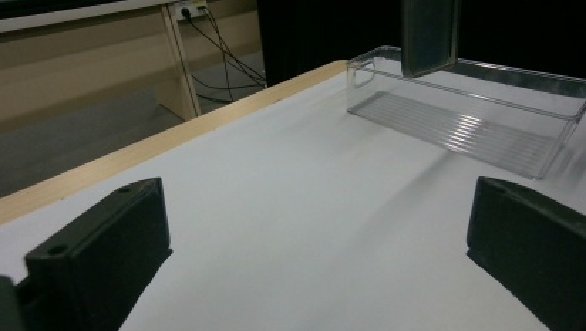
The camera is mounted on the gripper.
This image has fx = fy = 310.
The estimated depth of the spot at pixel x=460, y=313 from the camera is twenty-two centimetres.
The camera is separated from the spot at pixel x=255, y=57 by one hundred ninety-one centimetres.
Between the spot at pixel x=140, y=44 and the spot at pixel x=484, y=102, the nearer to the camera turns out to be the spot at pixel x=484, y=102.
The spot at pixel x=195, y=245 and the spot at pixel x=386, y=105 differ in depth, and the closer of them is the spot at pixel x=195, y=245.
